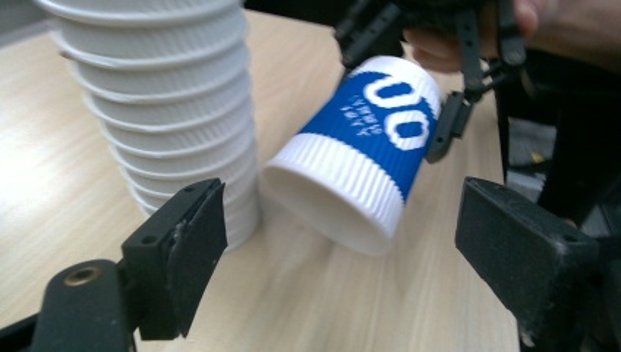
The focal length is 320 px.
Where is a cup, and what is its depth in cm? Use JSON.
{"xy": [339, 175], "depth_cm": 13.2}
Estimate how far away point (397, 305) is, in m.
0.198
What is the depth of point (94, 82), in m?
0.128
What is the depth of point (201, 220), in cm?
8.0
